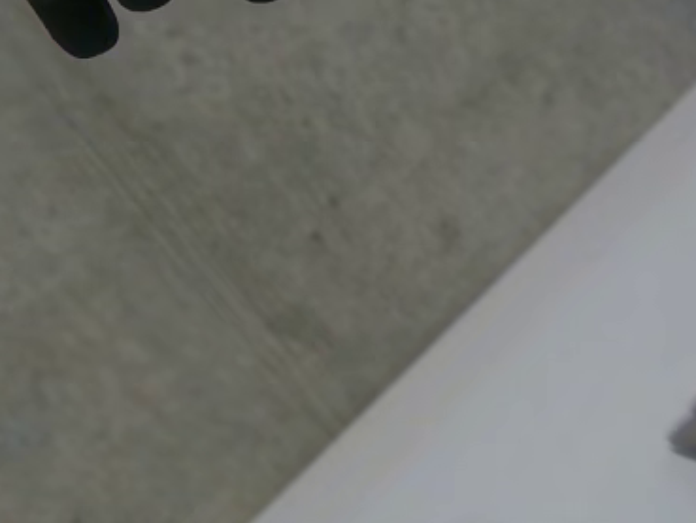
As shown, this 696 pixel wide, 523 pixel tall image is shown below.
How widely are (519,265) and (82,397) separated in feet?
1.39

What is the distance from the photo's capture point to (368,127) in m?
0.73

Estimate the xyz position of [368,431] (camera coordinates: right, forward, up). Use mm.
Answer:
(18, 638, -145)

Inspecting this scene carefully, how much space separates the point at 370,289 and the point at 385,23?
0.900ft

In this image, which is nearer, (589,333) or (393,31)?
(589,333)

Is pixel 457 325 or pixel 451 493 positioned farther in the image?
pixel 457 325

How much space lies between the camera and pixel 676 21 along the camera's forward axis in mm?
885

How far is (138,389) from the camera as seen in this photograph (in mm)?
631

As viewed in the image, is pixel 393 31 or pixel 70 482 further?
pixel 393 31

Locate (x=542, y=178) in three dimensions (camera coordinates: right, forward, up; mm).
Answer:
(210, 791, 90)

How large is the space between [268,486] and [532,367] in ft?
0.89

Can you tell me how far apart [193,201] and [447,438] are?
1.017ft

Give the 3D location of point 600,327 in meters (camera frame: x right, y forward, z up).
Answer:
(0.173, 0.500, -0.045)

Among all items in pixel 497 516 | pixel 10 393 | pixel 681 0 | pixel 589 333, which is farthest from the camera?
pixel 681 0

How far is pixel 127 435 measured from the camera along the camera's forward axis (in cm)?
62.3

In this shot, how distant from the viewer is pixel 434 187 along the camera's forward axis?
0.75 metres

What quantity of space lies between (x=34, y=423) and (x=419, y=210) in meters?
0.39

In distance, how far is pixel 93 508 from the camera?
0.61 metres

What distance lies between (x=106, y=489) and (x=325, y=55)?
43.9cm

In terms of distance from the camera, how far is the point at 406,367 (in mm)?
711

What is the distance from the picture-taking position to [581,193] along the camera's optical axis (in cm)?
80.3

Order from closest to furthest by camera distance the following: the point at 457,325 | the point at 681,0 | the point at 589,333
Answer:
the point at 589,333 → the point at 457,325 → the point at 681,0

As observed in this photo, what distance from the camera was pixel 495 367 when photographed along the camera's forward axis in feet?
1.85
